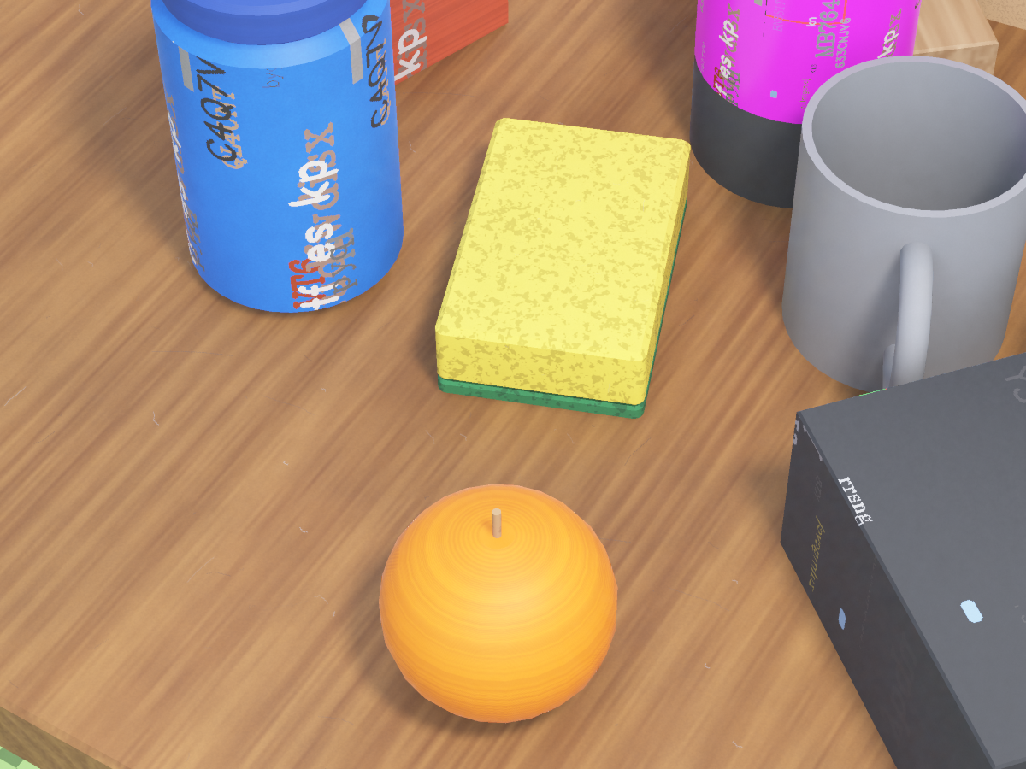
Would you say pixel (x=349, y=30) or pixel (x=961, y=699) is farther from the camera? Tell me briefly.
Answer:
Looks like pixel (x=349, y=30).
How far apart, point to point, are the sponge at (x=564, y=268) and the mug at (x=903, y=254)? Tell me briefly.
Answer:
approx 11.4 cm
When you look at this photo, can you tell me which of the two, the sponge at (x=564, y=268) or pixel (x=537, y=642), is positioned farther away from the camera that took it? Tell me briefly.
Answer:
The sponge at (x=564, y=268) is further away.
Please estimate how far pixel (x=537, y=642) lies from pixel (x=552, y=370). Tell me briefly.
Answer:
Somewhere around 13.2 cm.
